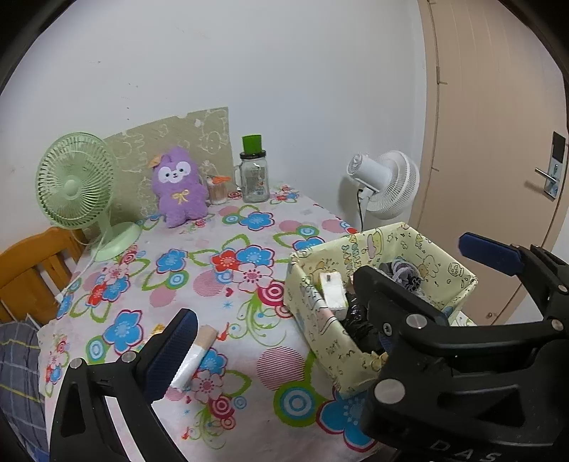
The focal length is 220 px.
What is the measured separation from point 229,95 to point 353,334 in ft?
2.225

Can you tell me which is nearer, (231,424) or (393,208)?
(231,424)

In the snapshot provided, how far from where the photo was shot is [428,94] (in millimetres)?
762

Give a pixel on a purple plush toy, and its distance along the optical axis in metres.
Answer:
[180, 187], 0.497 metres

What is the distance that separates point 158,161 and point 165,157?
0.086 ft

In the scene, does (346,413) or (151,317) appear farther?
(151,317)

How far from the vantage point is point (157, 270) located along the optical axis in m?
0.380

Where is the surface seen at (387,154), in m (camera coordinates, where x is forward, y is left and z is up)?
(0.764, -0.408, 0.383)

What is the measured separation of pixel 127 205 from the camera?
538mm

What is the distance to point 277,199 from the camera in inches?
24.19

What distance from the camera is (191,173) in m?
0.519

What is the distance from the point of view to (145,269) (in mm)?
382

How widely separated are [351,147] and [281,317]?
793mm

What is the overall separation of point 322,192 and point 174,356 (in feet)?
2.853

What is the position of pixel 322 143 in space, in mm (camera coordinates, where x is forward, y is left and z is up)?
(757, -134, 399)

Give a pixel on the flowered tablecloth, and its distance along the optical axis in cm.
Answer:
(199, 249), 43.2 cm

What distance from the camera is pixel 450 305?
0.167 meters

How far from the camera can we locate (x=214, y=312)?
302 mm

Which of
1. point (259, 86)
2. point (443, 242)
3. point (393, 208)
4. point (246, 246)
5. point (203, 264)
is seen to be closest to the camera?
point (203, 264)

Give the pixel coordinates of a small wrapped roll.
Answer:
[199, 354]
